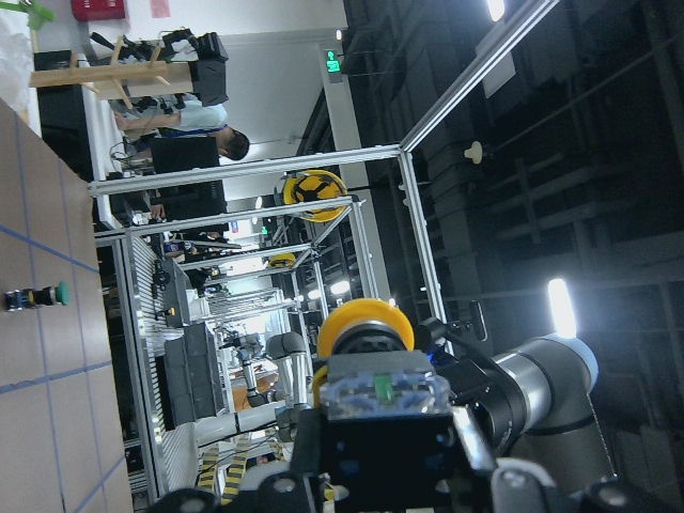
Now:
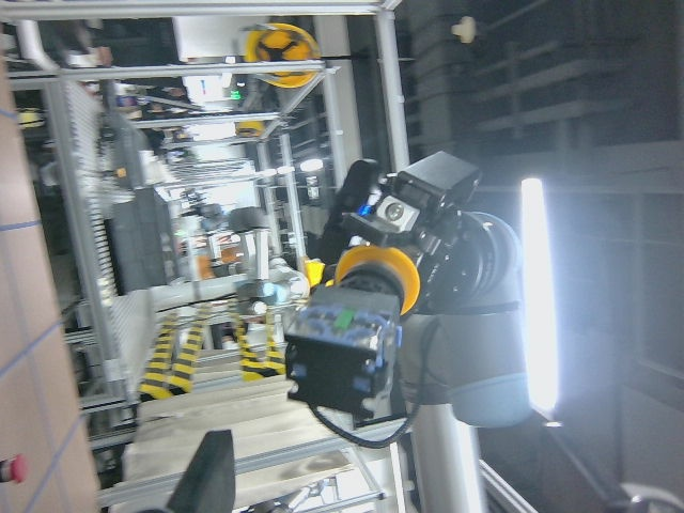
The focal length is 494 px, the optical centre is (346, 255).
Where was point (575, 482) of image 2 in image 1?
on the gripper
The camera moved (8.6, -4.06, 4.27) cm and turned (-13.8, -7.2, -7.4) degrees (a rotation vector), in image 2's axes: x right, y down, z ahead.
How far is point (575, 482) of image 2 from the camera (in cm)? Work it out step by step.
Same point in image 1: it moves with the camera, so can't triangulate
Depth ≈ 12.2 cm
